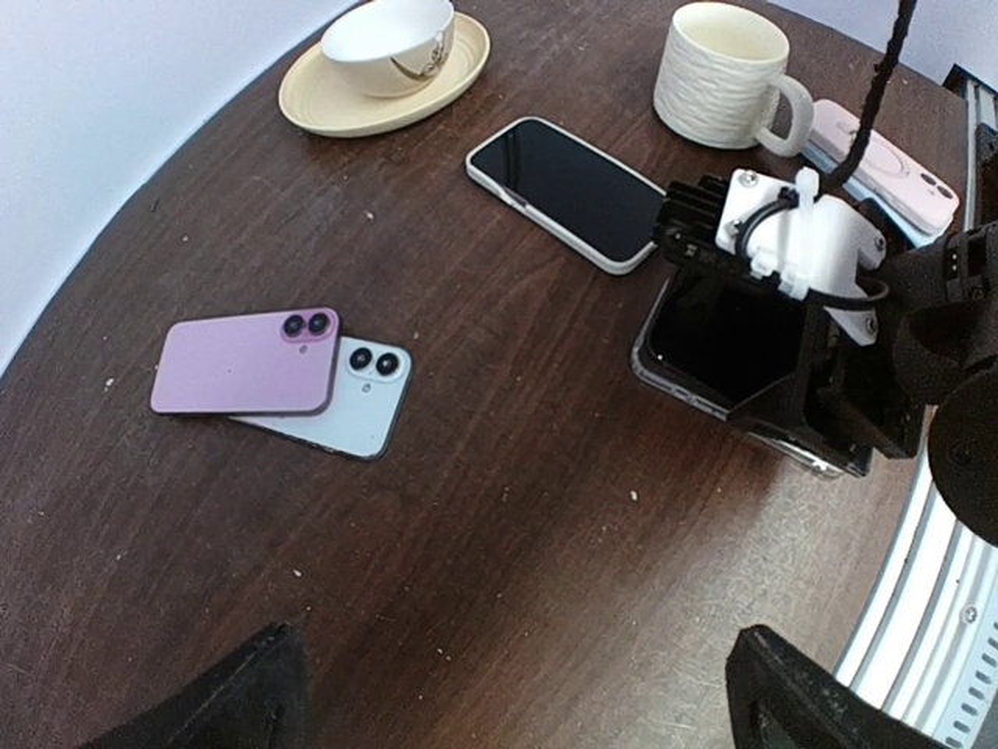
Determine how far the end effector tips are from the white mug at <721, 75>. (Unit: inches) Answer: About 14.5in from the white mug at <721, 75>.
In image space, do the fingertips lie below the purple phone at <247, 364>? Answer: Yes.
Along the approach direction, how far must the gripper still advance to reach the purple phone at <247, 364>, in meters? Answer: That'd be 0.225m.
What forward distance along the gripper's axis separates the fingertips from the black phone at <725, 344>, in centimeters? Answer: Still 19.2cm.
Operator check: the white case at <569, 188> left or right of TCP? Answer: I'm going with right.
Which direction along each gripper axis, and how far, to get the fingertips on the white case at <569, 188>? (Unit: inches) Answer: You'd move 1.4in to the right, 2.9in up and 12.0in forward.
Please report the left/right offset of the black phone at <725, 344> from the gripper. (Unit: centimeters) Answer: Looks like 11.1cm to the right.
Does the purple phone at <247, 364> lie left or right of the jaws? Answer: Confirmed: left.
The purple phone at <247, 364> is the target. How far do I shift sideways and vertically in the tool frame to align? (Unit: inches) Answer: Move 6.9in to the left and 1.0in down.
